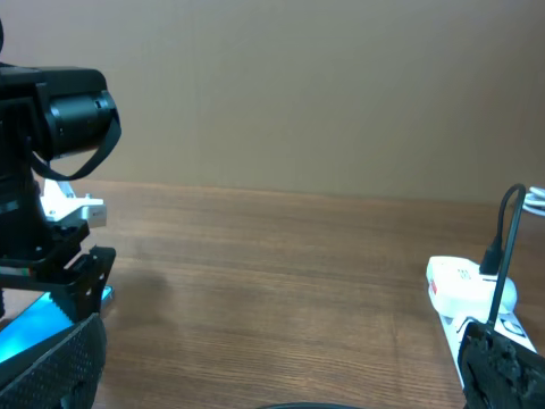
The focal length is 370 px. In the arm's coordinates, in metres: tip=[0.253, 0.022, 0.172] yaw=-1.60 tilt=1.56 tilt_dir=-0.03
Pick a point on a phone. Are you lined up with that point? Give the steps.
Phone: at (41, 322)
Where the gripper would land if it went straight down: below the image
Error right in the image: about -0.223 m
Error up in the image: about 0.187 m
Image right, in the arm's axes = (cos(yaw), sin(yaw)) = (cos(-1.60), sin(-1.60)) = (-0.029, -1.000)
Image up, in the arm's axes = (-sin(yaw), cos(yaw)) = (1.000, -0.029)
Move = error right * image right + error up * image up = -0.223 * (-0.029, -1.000) + 0.187 * (1.000, -0.029) = (0.193, 0.218) m
Target = tip + move = (0.253, 0.022) + (0.193, 0.218) = (0.446, 0.240) m
Length of the move = sqrt(0.193^2 + 0.218^2) = 0.291 m
Lined up (within 0.02 m)? 0.291 >= 0.02, so no
